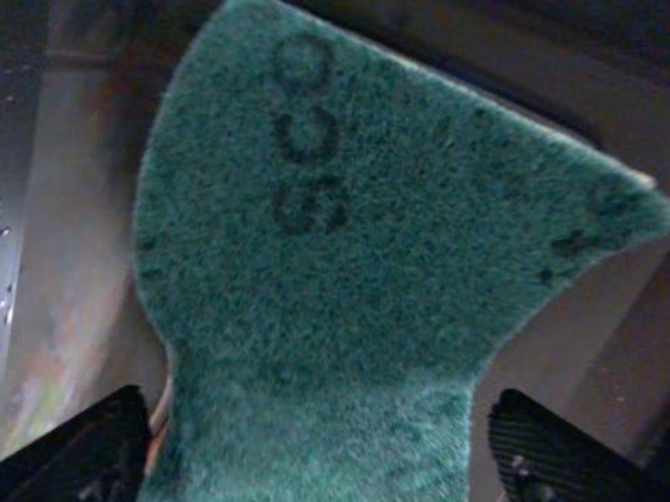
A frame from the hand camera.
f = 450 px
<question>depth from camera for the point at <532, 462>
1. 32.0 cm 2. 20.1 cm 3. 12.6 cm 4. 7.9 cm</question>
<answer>4. 7.9 cm</answer>
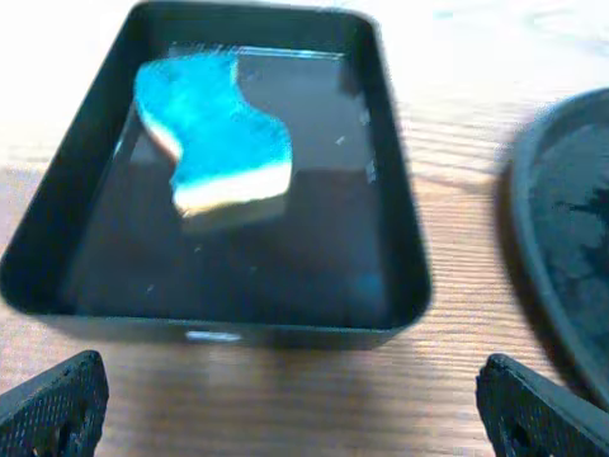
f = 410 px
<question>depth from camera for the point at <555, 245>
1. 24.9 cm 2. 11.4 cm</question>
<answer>1. 24.9 cm</answer>
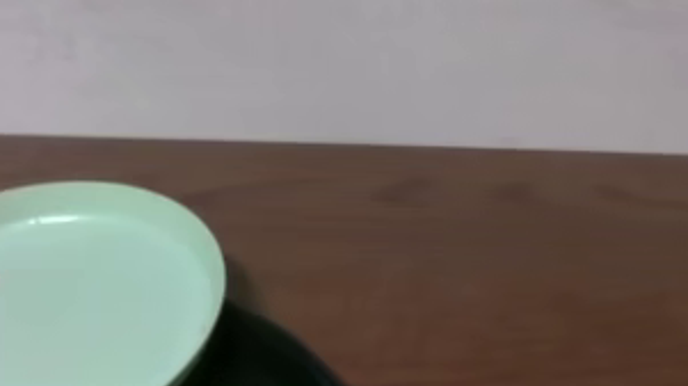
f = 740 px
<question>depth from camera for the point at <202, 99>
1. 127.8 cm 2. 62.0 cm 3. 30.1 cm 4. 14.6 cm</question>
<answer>2. 62.0 cm</answer>
